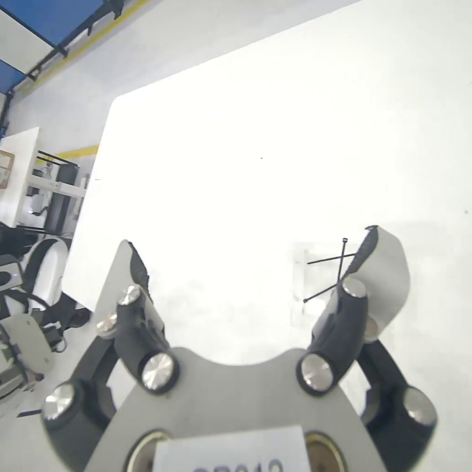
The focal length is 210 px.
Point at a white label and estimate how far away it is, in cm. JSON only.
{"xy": [262, 455], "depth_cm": 4.5}
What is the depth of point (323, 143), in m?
0.28
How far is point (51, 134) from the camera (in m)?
2.42
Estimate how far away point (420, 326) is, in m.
0.20
